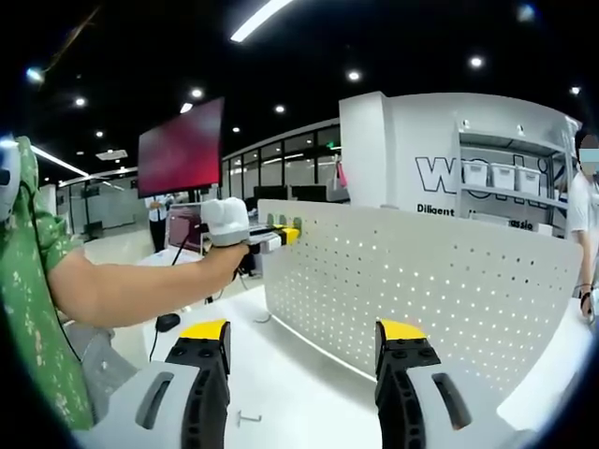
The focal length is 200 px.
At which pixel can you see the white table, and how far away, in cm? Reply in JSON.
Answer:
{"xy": [309, 393], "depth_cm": 31.4}

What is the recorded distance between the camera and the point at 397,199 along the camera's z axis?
8.286 ft

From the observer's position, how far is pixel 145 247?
3.628 m

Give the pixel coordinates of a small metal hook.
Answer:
[245,418]

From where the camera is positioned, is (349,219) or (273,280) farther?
(273,280)

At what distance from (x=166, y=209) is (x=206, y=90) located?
238.3 centimetres

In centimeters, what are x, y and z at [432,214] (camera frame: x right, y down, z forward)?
(17.5, -2.3, 22.5)

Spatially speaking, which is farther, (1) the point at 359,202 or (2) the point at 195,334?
(1) the point at 359,202

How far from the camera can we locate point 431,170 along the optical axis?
2081 millimetres

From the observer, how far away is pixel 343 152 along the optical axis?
2.674 m

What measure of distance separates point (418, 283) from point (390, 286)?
0.049 meters

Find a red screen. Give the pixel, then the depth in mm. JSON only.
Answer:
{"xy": [182, 145], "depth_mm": 641}

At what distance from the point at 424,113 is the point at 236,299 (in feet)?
9.573

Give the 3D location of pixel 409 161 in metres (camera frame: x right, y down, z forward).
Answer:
(1.439, -0.948, 2.277)

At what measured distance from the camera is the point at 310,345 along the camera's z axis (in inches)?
18.43

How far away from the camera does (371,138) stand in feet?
7.671

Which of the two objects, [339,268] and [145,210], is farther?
[145,210]

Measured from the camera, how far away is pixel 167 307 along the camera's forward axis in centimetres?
22.0

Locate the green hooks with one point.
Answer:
[281,223]

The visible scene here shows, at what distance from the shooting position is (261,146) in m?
5.079

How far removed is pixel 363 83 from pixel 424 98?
1.002 m
